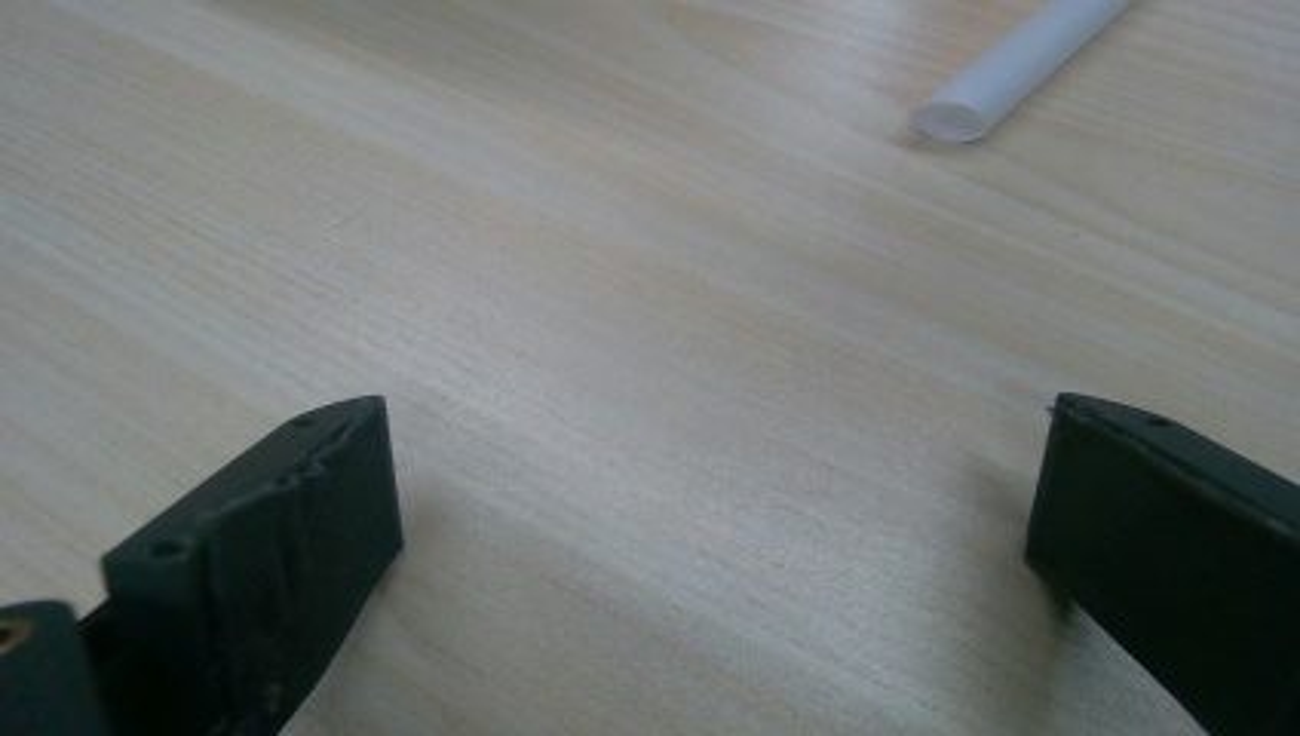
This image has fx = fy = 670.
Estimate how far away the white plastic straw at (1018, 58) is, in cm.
14.2
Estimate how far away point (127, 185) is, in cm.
12.9
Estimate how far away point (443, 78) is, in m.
0.142
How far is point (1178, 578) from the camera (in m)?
0.066
